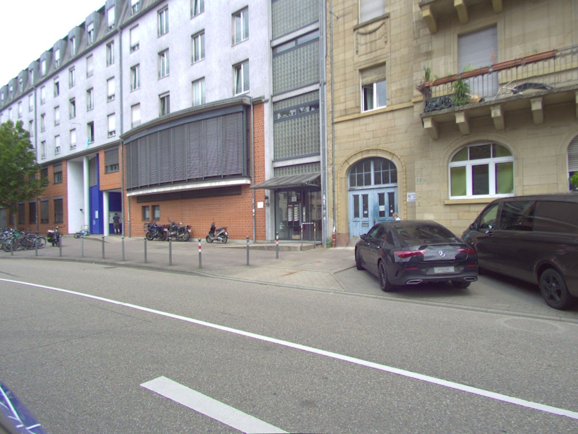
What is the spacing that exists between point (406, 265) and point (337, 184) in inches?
364

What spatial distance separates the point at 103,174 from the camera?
95.5 feet

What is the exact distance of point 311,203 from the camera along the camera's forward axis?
62.6 ft

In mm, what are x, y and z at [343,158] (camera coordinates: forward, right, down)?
(15446, 2341, -2447)

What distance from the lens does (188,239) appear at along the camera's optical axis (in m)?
22.3

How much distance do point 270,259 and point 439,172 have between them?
260 inches

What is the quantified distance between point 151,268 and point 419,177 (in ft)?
32.6

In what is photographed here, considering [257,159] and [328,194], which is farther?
[257,159]

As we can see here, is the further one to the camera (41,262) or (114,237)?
(114,237)

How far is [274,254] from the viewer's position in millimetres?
13254

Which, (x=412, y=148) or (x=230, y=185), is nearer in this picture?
(x=412, y=148)

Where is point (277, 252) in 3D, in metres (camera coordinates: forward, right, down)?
(14.04, -0.42, 1.34)

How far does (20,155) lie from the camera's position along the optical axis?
30.5m

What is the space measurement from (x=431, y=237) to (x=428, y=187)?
21.8 ft

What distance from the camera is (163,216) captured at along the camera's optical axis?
23894 millimetres

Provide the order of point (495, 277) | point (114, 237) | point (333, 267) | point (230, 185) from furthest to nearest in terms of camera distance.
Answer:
1. point (114, 237)
2. point (230, 185)
3. point (333, 267)
4. point (495, 277)

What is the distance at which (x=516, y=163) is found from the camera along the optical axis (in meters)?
11.2

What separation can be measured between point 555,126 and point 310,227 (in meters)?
9.81

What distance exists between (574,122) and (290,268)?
9.11 metres

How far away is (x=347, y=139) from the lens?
15.3 metres

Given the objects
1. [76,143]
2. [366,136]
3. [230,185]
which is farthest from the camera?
[76,143]

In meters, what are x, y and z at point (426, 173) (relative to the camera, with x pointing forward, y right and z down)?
(12.93, 4.94, -1.53)

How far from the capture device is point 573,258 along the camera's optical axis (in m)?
5.52
